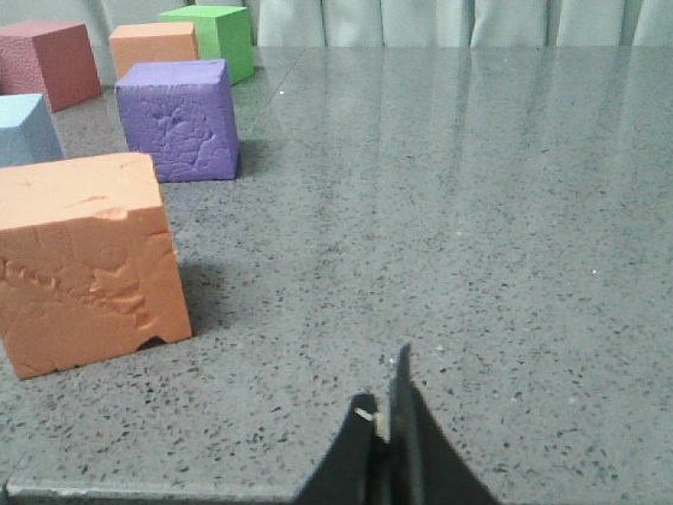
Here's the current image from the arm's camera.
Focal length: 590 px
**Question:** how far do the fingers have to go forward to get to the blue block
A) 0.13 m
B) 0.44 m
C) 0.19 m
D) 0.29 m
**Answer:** C)

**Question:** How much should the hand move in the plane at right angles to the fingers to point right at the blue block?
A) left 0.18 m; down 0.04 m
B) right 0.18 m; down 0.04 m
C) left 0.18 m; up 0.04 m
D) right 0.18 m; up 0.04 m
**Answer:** C)

